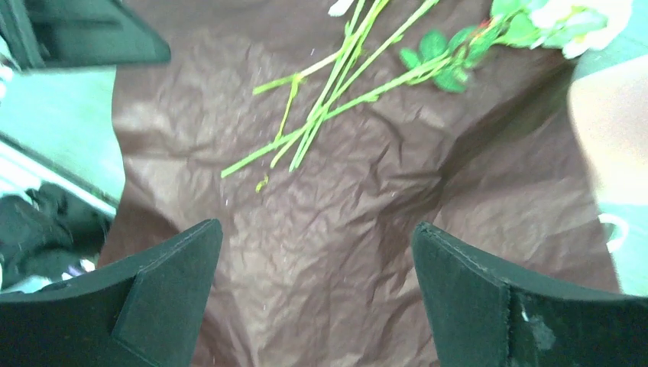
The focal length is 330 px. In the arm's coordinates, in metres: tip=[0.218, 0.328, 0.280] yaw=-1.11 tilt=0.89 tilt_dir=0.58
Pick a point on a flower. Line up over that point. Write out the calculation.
Flower: at (579, 24)
Where the gripper would land: (346, 204)
Gap right in the picture ≈ 0.241 m
Gap up in the picture ≈ 0.187 m
Picture right, in the arm's axes = (cos(yaw), sin(yaw)) = (cos(-1.11), sin(-1.11)) = (0.445, -0.896)
Picture up, in the arm's axes = (-sin(yaw), cos(yaw)) = (0.896, 0.445)
Move = gap right × picture right + gap up × picture up = 0.241 × (0.445, -0.896) + 0.187 × (0.896, 0.445) = (0.275, -0.133) m
Target = tip + move = (0.218, 0.328) + (0.275, -0.133) = (0.493, 0.195) m
Distance to move = √(0.275² + (-0.133)²) = 0.305 m
Lined up before the move (within 0.02 m)? 0.305 ≥ 0.02, so no
